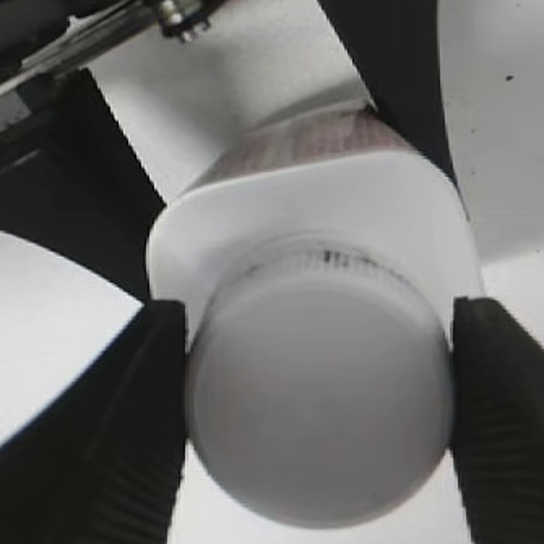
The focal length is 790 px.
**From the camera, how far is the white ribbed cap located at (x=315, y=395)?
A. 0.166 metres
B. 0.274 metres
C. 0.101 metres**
C.

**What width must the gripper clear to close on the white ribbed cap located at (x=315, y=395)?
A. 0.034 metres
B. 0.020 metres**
A.

